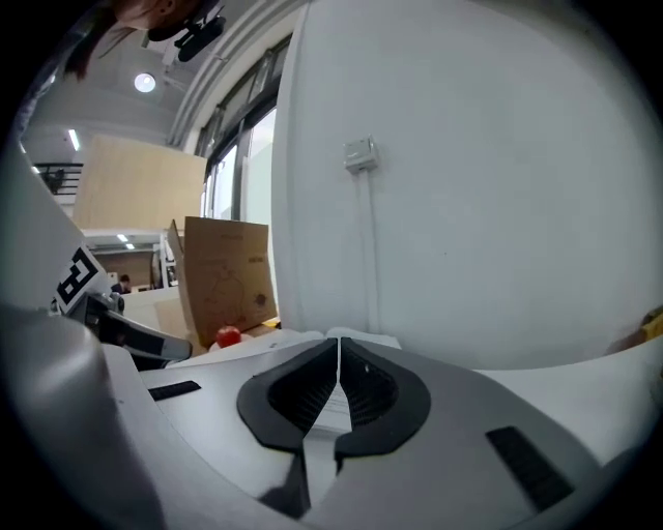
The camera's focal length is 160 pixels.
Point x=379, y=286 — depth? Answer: about 38.8cm
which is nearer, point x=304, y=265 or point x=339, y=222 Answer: point x=339, y=222
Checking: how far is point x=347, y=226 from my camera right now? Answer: about 42.3cm
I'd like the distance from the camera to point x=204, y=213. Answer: about 168.6cm
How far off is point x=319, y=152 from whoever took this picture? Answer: about 44.7cm
